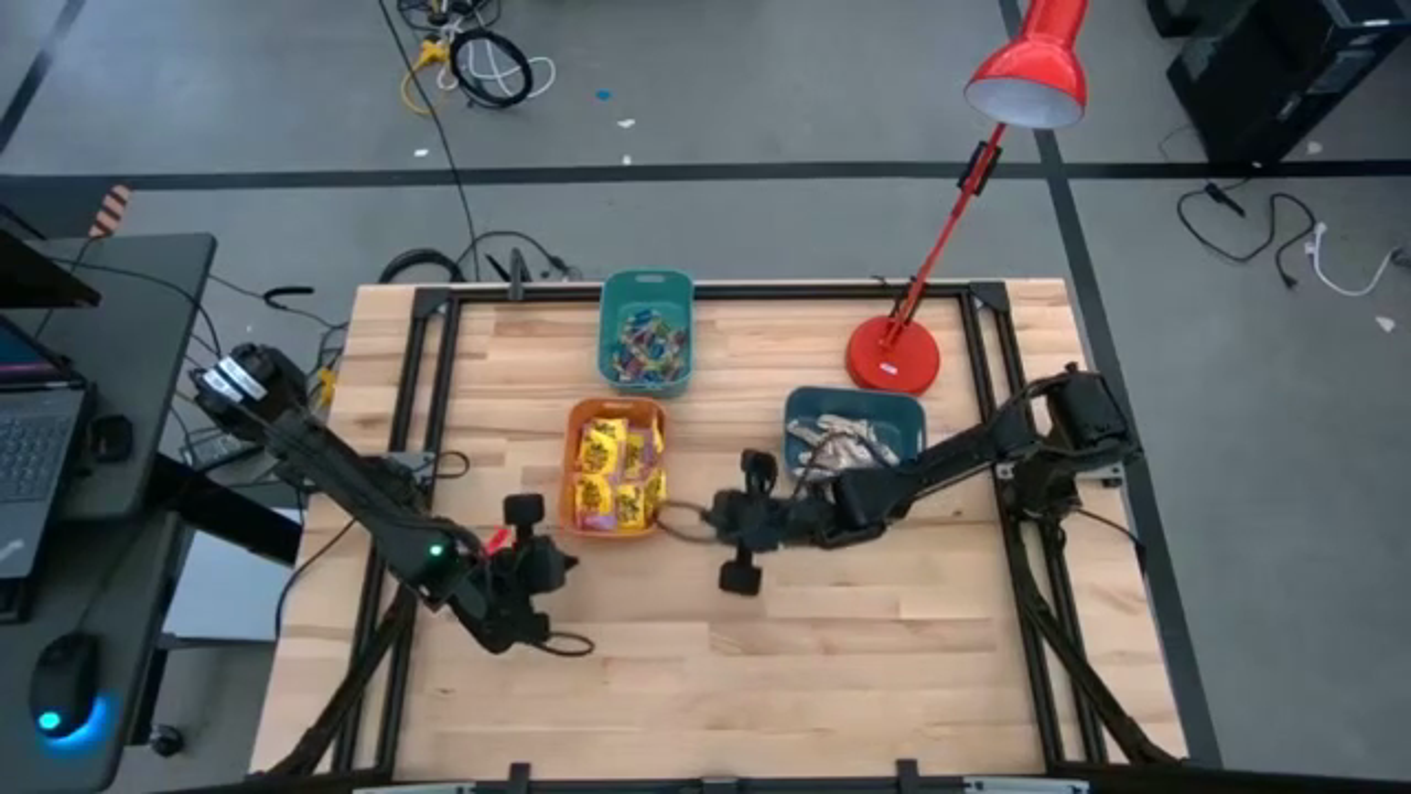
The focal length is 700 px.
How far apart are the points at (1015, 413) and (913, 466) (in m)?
0.117
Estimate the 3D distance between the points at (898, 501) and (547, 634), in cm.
45.9
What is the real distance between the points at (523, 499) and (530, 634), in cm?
16.5
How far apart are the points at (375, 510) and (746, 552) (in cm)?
43.6
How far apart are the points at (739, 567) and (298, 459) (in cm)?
50.0
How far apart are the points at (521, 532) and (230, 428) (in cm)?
34.5
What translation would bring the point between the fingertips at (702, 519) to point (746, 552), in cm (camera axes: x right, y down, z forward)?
5.7, 2.9, -7.4
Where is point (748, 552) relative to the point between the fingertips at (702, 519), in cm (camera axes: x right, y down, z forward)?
5.9, 2.9, -7.7
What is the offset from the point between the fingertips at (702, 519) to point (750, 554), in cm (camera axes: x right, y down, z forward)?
6.2, 3.2, -7.6
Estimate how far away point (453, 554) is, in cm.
76.8
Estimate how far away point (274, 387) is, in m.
0.712
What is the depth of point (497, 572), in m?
0.834
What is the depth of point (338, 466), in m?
0.701
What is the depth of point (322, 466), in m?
0.693
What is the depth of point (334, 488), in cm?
70.1
